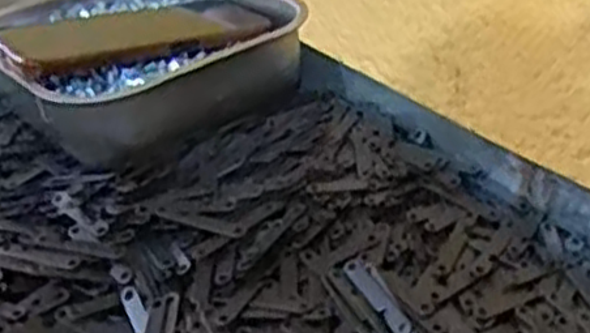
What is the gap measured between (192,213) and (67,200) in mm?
72

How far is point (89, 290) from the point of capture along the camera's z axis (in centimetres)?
45.1

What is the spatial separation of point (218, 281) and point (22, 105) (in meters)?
0.240

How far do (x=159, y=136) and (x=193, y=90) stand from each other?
0.108 ft

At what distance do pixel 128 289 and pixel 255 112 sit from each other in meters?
0.154

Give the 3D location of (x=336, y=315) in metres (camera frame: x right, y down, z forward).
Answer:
(0.019, 0.068, 0.420)

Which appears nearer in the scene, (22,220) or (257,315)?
(257,315)

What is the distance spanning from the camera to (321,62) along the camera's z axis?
60.7 cm

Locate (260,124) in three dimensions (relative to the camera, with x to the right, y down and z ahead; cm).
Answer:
(-2.1, -2.5, 54.5)

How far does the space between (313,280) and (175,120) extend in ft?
0.477

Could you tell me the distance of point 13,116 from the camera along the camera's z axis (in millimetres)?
599

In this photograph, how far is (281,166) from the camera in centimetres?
50.4

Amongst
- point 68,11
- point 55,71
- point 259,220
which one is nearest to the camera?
point 259,220

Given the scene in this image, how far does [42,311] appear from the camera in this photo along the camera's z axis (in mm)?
444

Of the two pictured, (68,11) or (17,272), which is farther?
(68,11)

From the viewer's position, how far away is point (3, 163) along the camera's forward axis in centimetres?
56.2

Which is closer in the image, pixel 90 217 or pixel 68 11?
pixel 90 217

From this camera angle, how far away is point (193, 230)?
1.534 ft

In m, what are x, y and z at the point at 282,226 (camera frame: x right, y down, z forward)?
(-0.006, 0.030, 0.465)

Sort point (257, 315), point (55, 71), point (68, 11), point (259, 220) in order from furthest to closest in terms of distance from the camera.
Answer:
point (68, 11) → point (55, 71) → point (259, 220) → point (257, 315)

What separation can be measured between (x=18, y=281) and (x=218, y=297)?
0.338ft

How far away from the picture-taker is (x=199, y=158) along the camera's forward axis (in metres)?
0.515

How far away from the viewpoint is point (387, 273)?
1.446 feet
